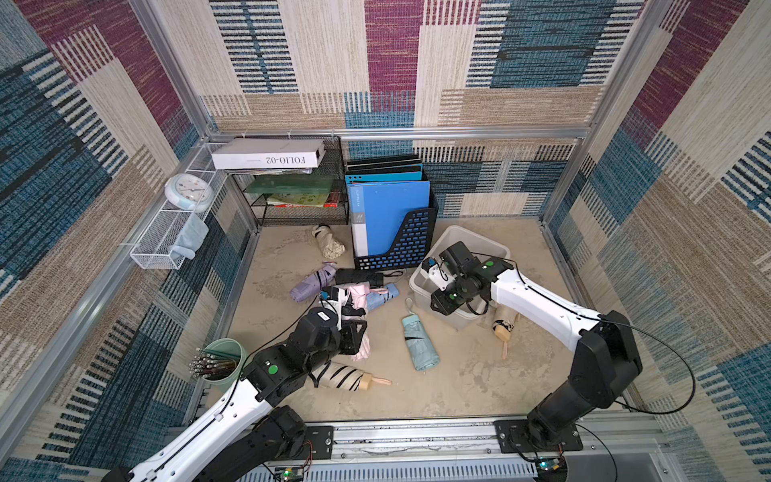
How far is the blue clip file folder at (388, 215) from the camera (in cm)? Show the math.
Opposite edges: (388, 180), (388, 250)
Physical size ≈ 22.8 cm
Apparent size = 250 - 180 = 70 px
Focal length ≈ 300 px
Distance = focal length * physical size / apparent size = 300 * 22.8 / 70 = 97.7 cm
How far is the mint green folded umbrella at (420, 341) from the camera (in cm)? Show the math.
Opposite edges: (412, 314), (429, 368)
Physical size ≈ 16.7 cm
Apparent size = sqrt((429 - 412)^2 + (368 - 314)^2) = 57 px
Distance = focal length * physical size / apparent size = 300 * 16.7 / 57 = 87.9 cm
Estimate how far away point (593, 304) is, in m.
1.006
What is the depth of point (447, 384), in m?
0.842
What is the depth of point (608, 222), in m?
0.925
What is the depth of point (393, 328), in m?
0.952
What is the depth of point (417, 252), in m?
1.027
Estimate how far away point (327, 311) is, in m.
0.570
